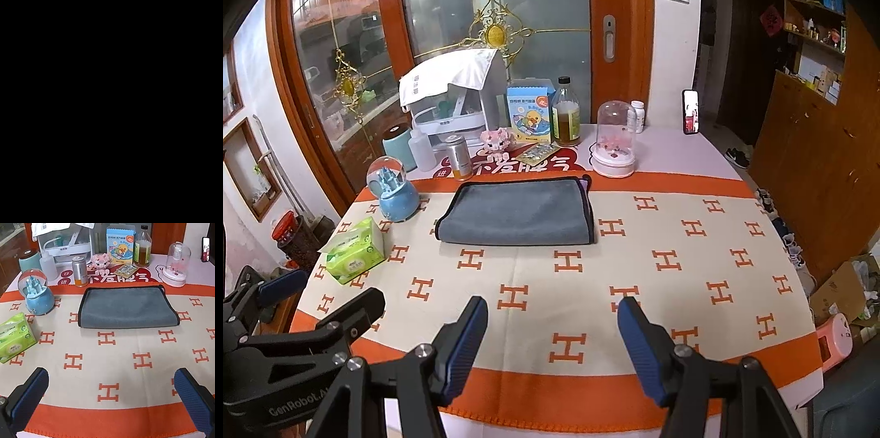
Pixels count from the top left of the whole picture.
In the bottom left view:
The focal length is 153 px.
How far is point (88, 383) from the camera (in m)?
0.336
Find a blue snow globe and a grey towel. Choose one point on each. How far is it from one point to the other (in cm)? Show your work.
Blue snow globe: at (37, 295), depth ~ 42.9 cm
Grey towel: at (128, 308), depth ~ 47.1 cm
Offset in the image plane ~ 28.3 cm
Depth offset = 47.1 - 42.9 = 4.2 cm
Total distance = sqrt(offset in the image plane**2 + depth offset**2) = sqrt(28.3**2 + 4.2**2) = 28.6 cm
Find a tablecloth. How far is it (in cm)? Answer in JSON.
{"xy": [135, 361], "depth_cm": 36.9}
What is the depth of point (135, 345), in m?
0.400
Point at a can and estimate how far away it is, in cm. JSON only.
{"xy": [79, 271], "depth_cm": 51.9}
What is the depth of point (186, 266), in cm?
52.0
